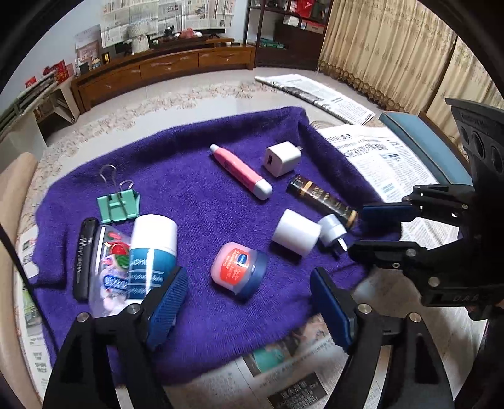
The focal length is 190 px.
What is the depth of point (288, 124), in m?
0.221
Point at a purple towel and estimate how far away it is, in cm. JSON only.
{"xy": [181, 183], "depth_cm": 18.3}
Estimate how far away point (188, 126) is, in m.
0.188
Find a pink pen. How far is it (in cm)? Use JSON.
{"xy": [254, 182], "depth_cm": 17.2}
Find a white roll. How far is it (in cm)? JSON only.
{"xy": [296, 232], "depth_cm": 13.8}
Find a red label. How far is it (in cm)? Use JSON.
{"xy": [235, 264], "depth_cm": 12.7}
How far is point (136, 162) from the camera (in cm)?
17.9
